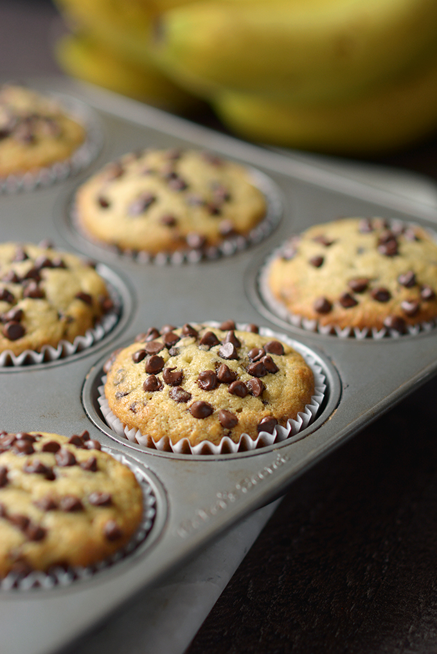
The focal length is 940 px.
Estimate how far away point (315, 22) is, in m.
0.38
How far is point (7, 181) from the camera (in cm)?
40.5
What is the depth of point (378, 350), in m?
0.31
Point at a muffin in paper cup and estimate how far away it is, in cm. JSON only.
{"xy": [209, 388], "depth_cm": 28.2}
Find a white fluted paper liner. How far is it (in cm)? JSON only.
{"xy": [227, 442], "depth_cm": 27.4}
